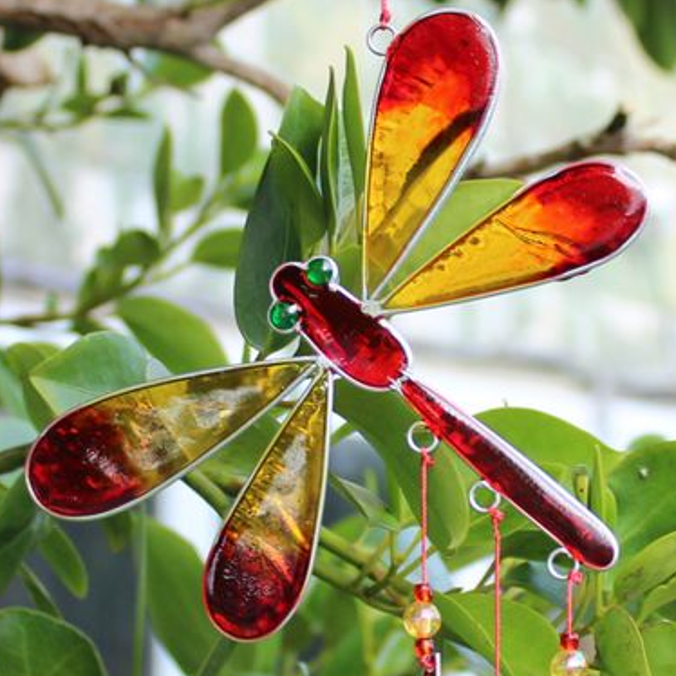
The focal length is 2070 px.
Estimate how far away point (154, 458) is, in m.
0.45
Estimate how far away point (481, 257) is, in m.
0.48
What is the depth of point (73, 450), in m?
0.45
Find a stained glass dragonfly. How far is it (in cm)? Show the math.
Pixel: (358, 342)
Edge pixels: (98, 516), (581, 163)
Apparent span = sqrt((581 - 98)^2 + (516 - 163)^2) = 598 px
Physical span: about 13.4 cm
Distance from the camera = focal length * physical span / apparent span = 2070 * 13.4 / 598 = 46.4 cm
